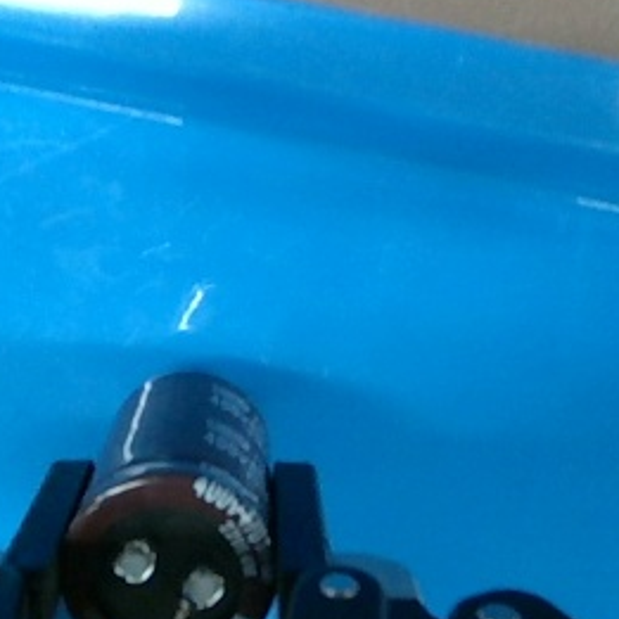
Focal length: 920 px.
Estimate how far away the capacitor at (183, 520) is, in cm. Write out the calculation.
Physical size ≈ 2.8 cm
Edges: (74, 520), (269, 520)
Size in the image = 269 - 74 = 195 px
Depth = focal length · physical size / size in the image = 920 · 2.8 / 195 = 13.2 cm
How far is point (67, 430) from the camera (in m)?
0.190
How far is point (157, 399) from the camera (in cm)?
16.4
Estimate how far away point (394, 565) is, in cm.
12.8
